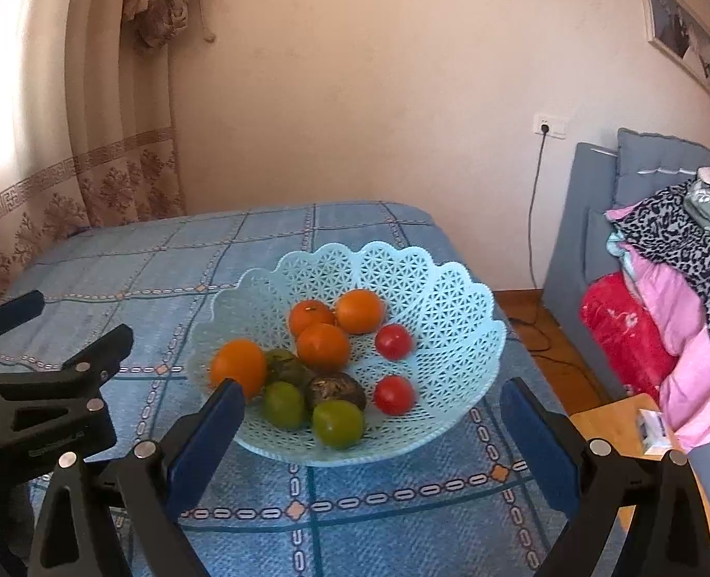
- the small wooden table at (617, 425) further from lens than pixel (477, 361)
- Yes
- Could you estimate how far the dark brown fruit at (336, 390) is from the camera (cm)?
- 19.2 cm
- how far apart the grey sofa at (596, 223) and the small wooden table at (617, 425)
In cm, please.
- 87.4 cm
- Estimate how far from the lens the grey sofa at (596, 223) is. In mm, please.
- 1041 mm
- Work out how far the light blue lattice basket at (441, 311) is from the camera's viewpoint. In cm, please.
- 25.2 cm
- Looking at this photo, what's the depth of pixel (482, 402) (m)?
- 0.207 m
